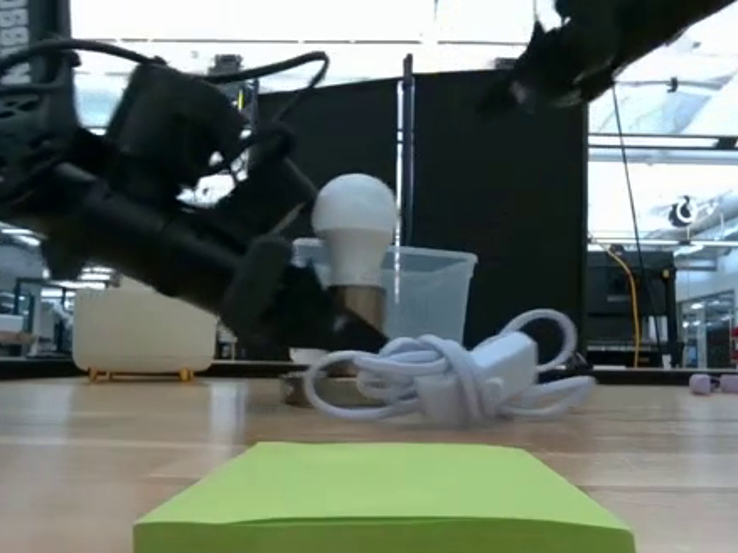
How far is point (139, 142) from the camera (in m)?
0.334
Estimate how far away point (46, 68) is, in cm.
36.4
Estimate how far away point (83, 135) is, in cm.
33.4
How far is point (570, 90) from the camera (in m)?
0.370
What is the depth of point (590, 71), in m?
0.312
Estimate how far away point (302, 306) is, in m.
0.347
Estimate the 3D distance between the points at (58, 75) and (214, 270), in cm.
18.4
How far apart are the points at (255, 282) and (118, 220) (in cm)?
11.5
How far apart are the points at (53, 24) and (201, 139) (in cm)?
14.4
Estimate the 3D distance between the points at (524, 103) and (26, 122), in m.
0.325
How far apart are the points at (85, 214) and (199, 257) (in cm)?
7.0
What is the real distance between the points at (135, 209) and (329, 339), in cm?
14.2
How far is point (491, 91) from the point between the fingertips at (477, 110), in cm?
2.0
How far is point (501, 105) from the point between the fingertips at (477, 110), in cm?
2.3
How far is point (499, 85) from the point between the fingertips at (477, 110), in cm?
2.7
